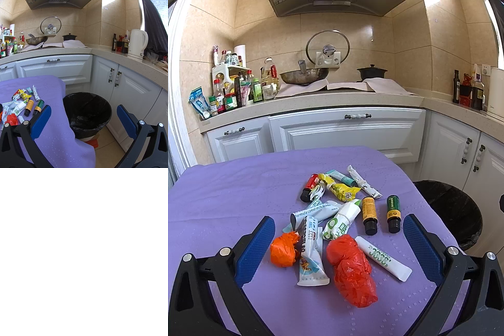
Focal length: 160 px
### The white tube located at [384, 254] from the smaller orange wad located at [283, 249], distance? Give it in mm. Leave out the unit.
133

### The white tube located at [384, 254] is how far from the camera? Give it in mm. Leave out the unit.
184

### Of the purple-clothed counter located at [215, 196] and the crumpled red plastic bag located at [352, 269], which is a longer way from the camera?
purple-clothed counter

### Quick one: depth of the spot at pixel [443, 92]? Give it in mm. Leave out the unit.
763

